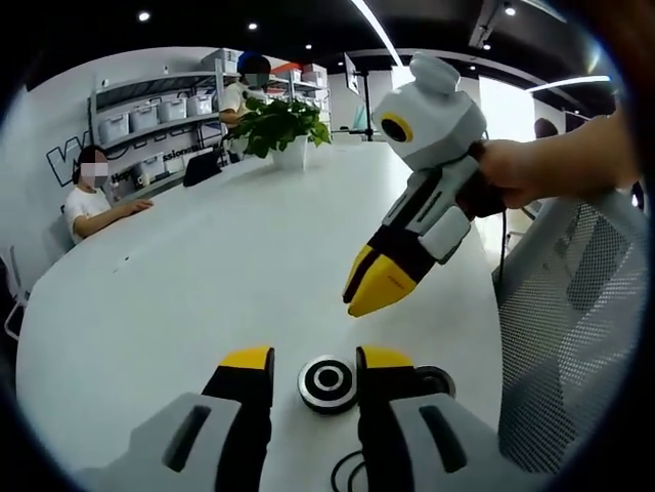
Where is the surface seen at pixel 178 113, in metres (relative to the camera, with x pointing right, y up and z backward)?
(-1.461, 1.370, -1.477)

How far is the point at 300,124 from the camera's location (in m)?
0.663

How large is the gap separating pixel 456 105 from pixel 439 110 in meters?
0.017

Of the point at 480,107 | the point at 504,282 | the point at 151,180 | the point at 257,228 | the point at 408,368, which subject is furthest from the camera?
the point at 480,107

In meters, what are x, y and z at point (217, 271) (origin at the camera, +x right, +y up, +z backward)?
(-0.143, -0.029, -0.265)

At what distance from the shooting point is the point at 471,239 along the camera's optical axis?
11.50 inches

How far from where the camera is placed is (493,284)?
0.210 m

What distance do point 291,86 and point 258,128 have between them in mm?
3186

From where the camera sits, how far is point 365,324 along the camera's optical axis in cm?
18.5

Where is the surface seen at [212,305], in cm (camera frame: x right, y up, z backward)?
(-12.4, -6.2, -21.1)

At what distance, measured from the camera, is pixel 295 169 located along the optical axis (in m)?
0.759

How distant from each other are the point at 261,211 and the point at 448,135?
1.258 ft

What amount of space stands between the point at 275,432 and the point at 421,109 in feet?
0.769

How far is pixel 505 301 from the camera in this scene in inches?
7.13

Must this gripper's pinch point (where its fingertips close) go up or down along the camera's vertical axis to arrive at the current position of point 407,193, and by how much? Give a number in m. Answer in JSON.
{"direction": "up", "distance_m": 0.107}

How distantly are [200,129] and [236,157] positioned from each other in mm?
1656

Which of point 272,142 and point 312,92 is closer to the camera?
point 272,142

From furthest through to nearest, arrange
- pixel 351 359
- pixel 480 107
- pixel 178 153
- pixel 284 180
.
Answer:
pixel 480 107
pixel 178 153
pixel 284 180
pixel 351 359

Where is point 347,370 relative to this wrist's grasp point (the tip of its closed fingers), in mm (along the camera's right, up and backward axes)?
(13, -24, -15)

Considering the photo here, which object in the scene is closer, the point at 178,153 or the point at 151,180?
the point at 151,180

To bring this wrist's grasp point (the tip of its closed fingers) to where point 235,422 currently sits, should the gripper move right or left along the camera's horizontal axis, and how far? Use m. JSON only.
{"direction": "left", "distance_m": 0.031}

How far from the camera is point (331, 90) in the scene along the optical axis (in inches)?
186.43

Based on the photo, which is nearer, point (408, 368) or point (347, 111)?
point (408, 368)

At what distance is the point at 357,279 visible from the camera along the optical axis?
0.556ft

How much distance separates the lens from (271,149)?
2.386 feet

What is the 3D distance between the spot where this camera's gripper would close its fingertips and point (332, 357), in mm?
32

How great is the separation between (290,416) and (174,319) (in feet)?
0.550
